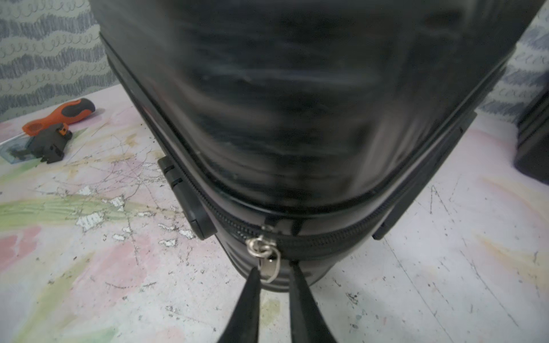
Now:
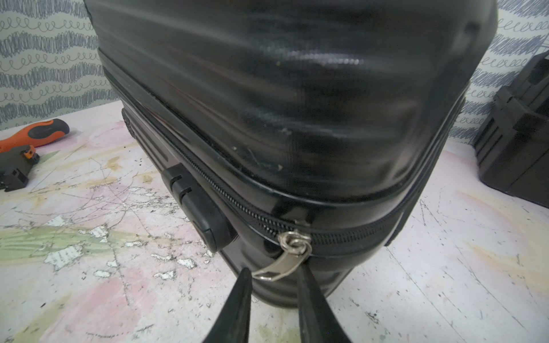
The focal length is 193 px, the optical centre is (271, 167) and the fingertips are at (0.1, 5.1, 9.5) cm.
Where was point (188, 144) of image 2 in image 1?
[169, 140]
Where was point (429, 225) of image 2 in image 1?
[436, 214]
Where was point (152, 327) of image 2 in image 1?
[155, 284]
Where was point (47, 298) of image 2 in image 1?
[78, 253]
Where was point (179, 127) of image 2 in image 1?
[162, 124]
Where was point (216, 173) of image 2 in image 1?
[190, 172]
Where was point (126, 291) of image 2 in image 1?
[136, 253]
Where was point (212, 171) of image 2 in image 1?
[187, 170]
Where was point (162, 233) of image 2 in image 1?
[168, 205]
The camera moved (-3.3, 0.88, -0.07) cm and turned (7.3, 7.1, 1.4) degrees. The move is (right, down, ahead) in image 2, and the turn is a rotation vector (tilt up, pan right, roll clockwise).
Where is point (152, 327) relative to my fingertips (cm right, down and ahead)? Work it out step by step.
Same point in image 1: (155, 284)
Lens distortion: small
Without the rotation = (155, 284) rotated by (-7.3, -7.1, -1.4) degrees = (109, 338)
Disparity in x = 109 - 152 = -43 px
Pixels from centre = 109 - 271 = -162 px
Depth = (focal length × move right - pixels from centre × move ahead) / disparity = (193 × (-3.3) - (-162) × (-0.07)) / (-43) = (-636.9 - 11.34) / (-43) = -648.24 / (-43) = 15.1 cm
Right of the camera ≈ -9.3 cm
Down from the camera ≈ 11.7 cm
Offset = (right, down, depth) - fingertips = (-9.3, 11.7, 15.1) - (0.1, 5.1, 9.5) = (-9.4, 6.6, 5.6) cm
Would closing now pinch that exact spot? no
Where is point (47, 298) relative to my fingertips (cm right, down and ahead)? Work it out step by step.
Same point in image 1: (78, 253)
Lens distortion: small
Without the rotation = (78, 253) rotated by (-7.3, -7.1, -1.4) degrees = (7, 308)
Disparity in x = 7 - 47 = -40 px
Pixels from centre = 7 - 271 = -264 px
Depth = (focal length × move right - pixels from centre × move ahead) / disparity = (193 × (-3.3) - (-264) × (-0.07)) / (-40) = (-636.9 - 18.48) / (-40) = -655.38 / (-40) = 16.4 cm
Right of the camera ≈ -19.1 cm
Down from the camera ≈ 10.4 cm
Offset = (right, down, depth) - fingertips = (-19.1, 10.4, 16.4) - (0.1, 5.1, 9.5) = (-19.2, 5.3, 6.9) cm
Would closing now pinch that exact spot? no
